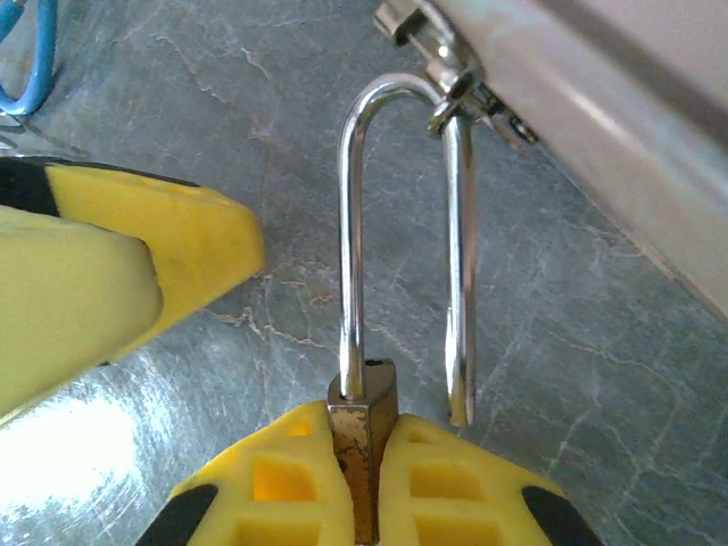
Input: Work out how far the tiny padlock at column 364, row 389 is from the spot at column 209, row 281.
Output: 5.9cm
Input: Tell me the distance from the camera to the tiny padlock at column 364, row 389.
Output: 7.8cm
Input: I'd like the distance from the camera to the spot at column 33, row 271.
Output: 6.2cm
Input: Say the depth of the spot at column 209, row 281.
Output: 11.7cm
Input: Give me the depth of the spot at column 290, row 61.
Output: 15.8cm
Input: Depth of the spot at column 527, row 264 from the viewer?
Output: 10.8cm
